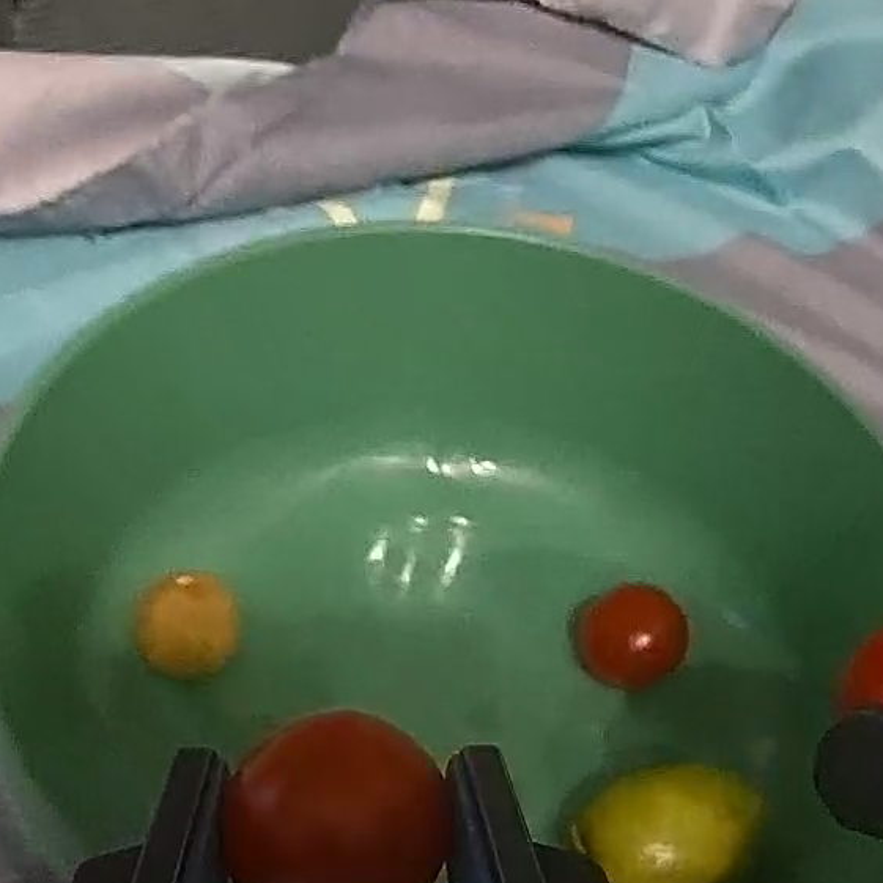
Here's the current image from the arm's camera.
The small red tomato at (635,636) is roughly three centimetres across.
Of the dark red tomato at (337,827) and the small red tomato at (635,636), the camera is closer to the dark red tomato.
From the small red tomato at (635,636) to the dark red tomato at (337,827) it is fifteen centimetres.
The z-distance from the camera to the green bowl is twenty-seven centimetres.
